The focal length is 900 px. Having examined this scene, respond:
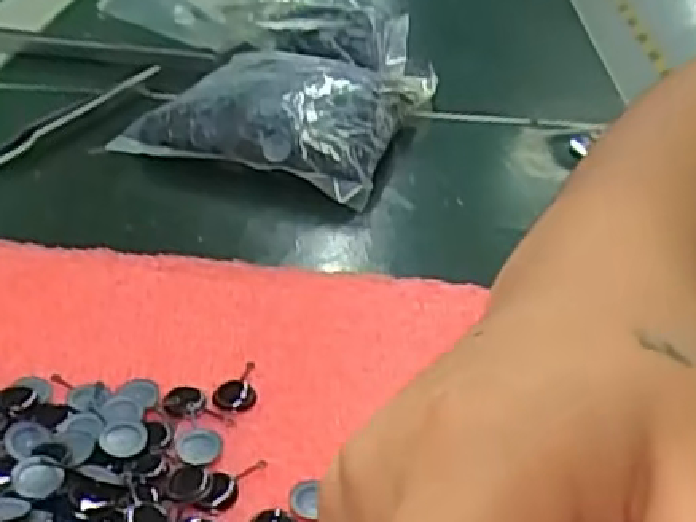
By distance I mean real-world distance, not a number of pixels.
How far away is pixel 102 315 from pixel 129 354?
0.018 meters

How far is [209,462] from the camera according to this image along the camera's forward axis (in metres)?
0.205

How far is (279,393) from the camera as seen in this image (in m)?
0.227

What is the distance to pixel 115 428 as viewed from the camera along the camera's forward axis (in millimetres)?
208

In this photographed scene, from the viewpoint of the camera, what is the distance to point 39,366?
0.230m

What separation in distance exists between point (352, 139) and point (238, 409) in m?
0.145

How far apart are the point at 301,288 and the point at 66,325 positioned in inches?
2.68

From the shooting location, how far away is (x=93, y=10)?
526mm

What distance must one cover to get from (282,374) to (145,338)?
1.60 inches

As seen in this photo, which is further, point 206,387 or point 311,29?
point 311,29

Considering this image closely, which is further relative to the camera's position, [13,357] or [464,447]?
[13,357]

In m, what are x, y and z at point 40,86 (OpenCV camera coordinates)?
(-0.147, -0.084, 0.428)

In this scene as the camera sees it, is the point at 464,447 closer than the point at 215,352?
Yes

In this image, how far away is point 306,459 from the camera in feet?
0.689

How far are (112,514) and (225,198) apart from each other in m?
0.165

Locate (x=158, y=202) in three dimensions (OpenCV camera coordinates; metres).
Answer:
(-0.069, -0.021, 0.325)

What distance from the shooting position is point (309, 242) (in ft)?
1.010

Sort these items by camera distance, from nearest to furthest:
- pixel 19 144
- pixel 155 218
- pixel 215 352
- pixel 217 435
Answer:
pixel 217 435, pixel 215 352, pixel 155 218, pixel 19 144

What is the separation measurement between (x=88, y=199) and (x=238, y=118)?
65mm

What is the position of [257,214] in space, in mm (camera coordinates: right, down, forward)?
(-33, -17, 325)

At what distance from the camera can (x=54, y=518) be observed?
18.6 centimetres

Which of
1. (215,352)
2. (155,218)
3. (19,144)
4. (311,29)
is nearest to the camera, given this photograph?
(215,352)

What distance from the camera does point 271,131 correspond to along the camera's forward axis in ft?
1.115
